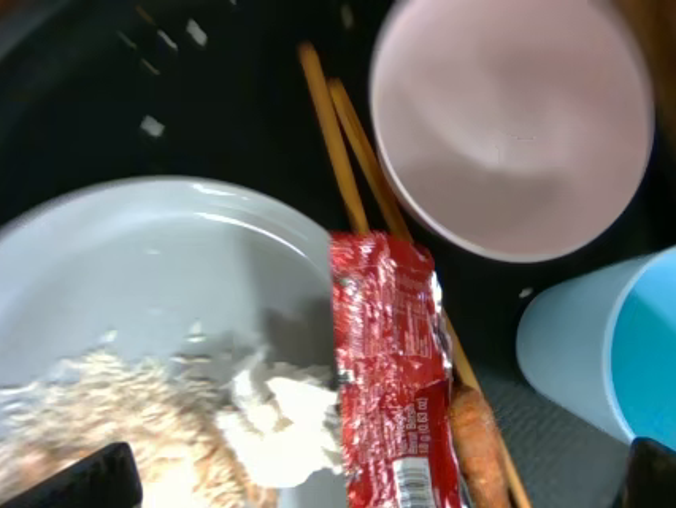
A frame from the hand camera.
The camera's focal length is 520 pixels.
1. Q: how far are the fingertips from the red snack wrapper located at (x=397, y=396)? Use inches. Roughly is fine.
4in.
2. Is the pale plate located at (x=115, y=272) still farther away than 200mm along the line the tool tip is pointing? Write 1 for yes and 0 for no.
0
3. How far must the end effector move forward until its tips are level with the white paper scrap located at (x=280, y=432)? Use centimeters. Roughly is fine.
9cm.
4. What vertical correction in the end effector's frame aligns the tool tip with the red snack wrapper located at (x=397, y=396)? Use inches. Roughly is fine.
Down: 2in.
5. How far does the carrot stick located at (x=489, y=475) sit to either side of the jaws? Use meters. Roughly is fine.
Right: 0.04m.
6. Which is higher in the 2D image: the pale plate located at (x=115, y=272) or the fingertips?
The pale plate located at (x=115, y=272).
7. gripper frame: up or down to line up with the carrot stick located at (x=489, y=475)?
Down.
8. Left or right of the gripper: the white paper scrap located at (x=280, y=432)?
Left.
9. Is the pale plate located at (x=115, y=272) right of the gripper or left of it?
Left.
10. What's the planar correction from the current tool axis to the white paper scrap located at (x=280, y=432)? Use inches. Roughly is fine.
Left: 2in / down: 3in.
